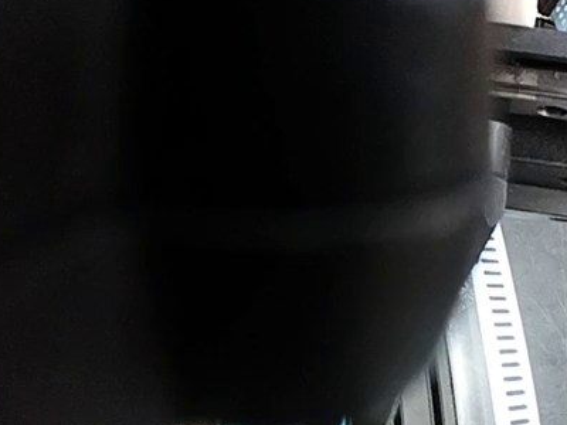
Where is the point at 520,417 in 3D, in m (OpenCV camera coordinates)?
(0.165, 0.147, 0.295)

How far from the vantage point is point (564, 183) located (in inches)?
3.86

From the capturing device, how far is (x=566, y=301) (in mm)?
355

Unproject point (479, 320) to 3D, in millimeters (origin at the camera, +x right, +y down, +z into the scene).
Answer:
(144, 81, 333)

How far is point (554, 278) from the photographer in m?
0.36

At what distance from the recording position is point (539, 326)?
338 mm

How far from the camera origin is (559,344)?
0.33 metres

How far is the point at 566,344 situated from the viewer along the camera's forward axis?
1.088ft

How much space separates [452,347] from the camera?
1.043 ft

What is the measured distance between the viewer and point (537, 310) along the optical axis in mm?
345

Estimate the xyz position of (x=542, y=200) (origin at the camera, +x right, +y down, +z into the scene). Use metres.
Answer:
(0.063, -0.003, 0.107)

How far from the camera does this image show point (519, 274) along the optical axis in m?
0.36
